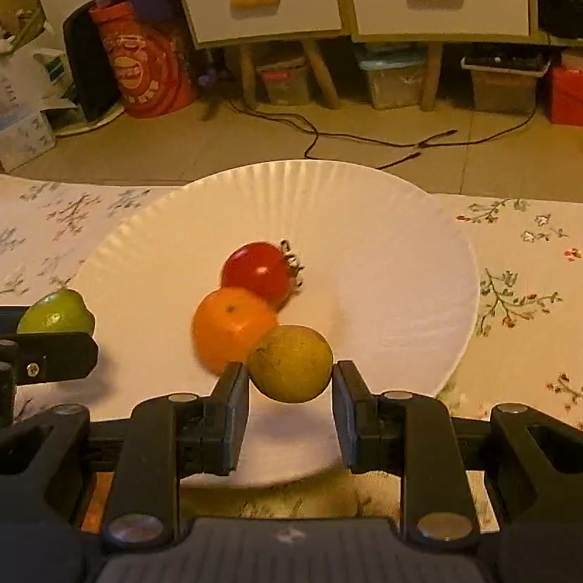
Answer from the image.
**From the camera's angle, does the green fruit at <54, 312> head right if it's pushed at the brownish-yellow fruit at <291, 364>?**
Yes

**Counting pixel rows from the top of the image, which of the red tomato at <258, 267> or the brownish-yellow fruit at <291, 364> has the lower row index?**
The red tomato

**Reading this image like a line of English text, which would you reach first, the green fruit at <54, 312> or the orange at <227, 327>?**
The green fruit

**If a function returns true when its first argument is farther from the camera, does `check(the brownish-yellow fruit at <291, 364>, the orange at <227, 327>)` return true?**
No

